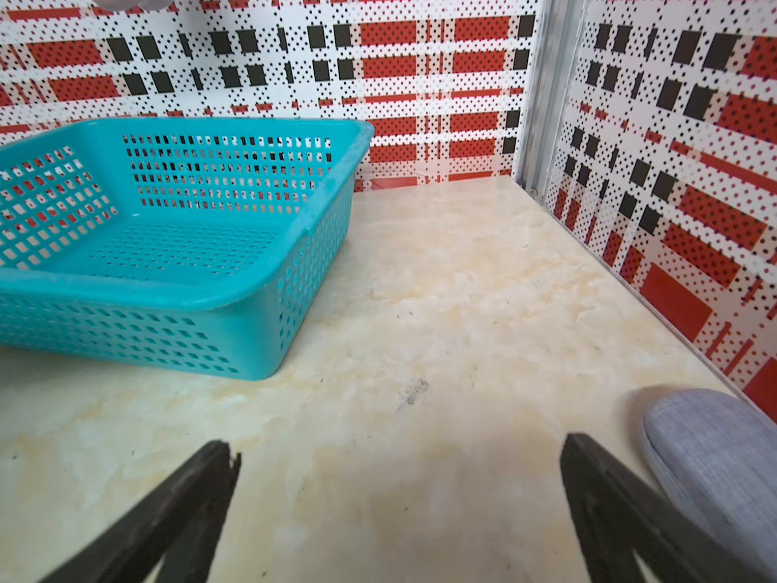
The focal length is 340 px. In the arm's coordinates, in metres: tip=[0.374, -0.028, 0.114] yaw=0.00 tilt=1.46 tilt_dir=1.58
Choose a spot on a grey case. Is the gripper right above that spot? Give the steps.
Grey case: at (747, 474)
Going straight down, the gripper lands: below the image
Error right in the image ≈ 0.154 m
Error up in the image ≈ 0.031 m
Image right, in the arm's axes = (cos(yaw), sin(yaw)) = (cos(0.00), sin(0.00)) = (1.000, 0.000)
Image up, in the arm's axes = (-sin(yaw), cos(yaw)) = (0.000, 1.000)
Move = error right · image right + error up · image up = 0.154 · (1.000, 0.000) + 0.031 · (0.000, 1.000) = (0.154, 0.031) m
Goal = tip + move = (0.374, -0.028) + (0.154, 0.031) = (0.528, 0.003) m
Distance to move = √(0.154² + 0.031²) = 0.157 m
Lined up (within 0.02 m)? 0.157 ≥ 0.02, so no
